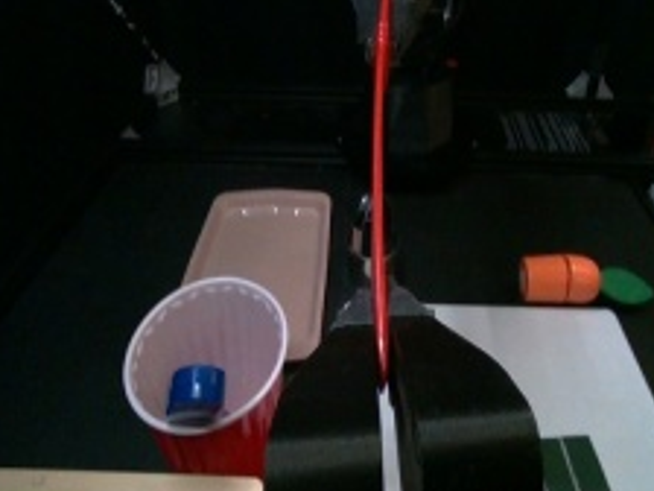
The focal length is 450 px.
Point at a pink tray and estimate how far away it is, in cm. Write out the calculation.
Position in the image: (278, 241)
Edges: (192, 265), (325, 278)
Apparent size = √((325 - 192)² + (278 - 265)²) = 134 px
Actual size ≈ 13.8 cm
Distance from the camera = focal length · actual size / apparent size = 450 · 13.8 / 134 = 46.3 cm
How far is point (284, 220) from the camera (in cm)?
51.7
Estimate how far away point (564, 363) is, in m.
0.39
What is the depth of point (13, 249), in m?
0.45
